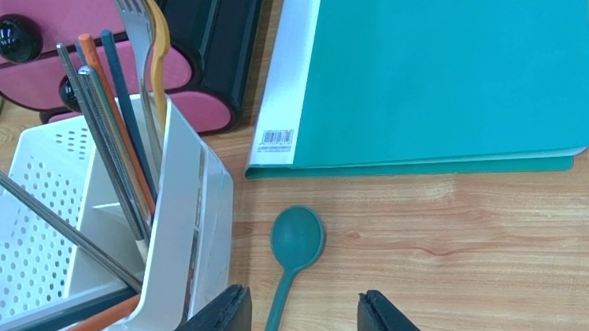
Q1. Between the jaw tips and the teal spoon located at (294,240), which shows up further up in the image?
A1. The teal spoon located at (294,240) is further up in the image.

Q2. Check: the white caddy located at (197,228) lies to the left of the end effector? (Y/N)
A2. Y

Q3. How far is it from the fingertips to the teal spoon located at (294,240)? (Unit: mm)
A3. Distance is 212 millimetres.

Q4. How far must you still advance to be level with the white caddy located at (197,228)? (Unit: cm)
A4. 11.0 centimetres from the fingertips.

